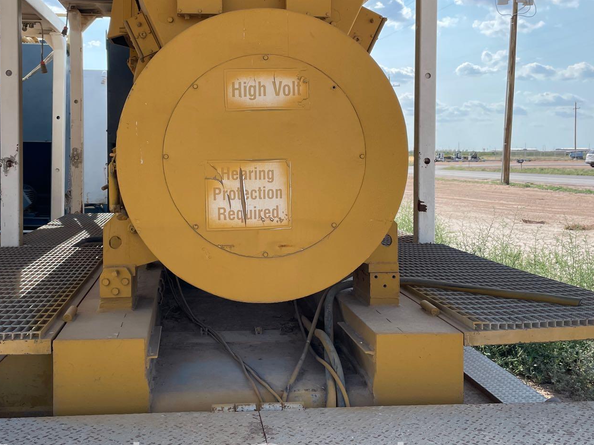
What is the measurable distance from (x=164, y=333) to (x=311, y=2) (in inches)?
73.5

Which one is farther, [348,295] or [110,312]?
[348,295]

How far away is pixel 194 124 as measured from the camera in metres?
2.32

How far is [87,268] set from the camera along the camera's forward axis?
11.5ft

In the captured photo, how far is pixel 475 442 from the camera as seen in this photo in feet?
6.55

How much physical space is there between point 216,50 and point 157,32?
355mm

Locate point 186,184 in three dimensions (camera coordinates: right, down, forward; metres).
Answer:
(-0.45, -0.16, 2.34)

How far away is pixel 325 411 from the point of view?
2.18 m

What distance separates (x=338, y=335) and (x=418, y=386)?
67cm

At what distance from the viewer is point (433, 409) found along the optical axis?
2.24m

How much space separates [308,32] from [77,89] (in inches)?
186

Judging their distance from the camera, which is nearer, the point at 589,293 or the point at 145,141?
the point at 145,141

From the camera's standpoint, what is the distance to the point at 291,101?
237 centimetres

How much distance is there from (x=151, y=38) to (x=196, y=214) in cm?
88

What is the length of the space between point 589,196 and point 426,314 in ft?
74.6

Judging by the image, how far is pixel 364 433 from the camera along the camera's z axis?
2.03m

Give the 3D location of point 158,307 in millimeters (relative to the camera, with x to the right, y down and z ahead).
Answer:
(-725, 436, 2989)

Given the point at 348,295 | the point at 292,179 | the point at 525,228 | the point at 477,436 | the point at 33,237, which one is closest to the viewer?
the point at 477,436

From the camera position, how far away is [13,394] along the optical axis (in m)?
2.56

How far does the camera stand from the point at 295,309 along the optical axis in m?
3.33

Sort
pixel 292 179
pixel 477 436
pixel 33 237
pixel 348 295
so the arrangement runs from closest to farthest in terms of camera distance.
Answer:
pixel 477 436, pixel 292 179, pixel 348 295, pixel 33 237

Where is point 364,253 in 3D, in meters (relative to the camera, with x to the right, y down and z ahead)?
(0.29, 0.13, 2.55)

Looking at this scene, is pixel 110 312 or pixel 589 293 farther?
pixel 589 293
